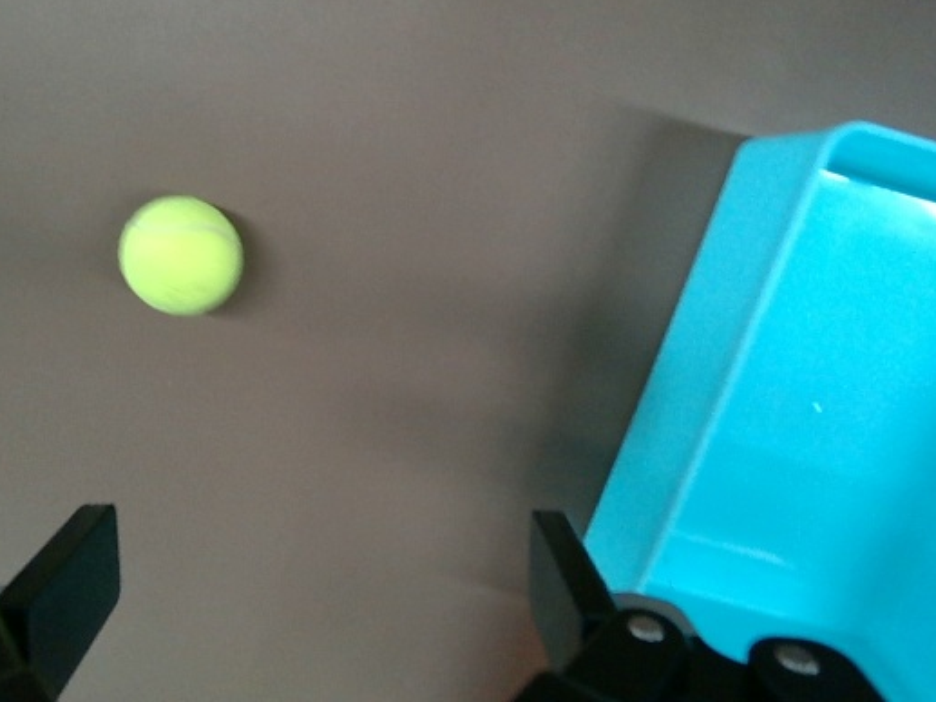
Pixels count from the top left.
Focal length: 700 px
[request] If the image were rotated by four quarter turns, would the yellow-green tennis ball sit on the right or left?
a: left
b: right
[reply] a
[request] Starting at the middle of the photo, does the path to the yellow-green tennis ball head away from or towards the left border?
a: towards
b: away from
[reply] a
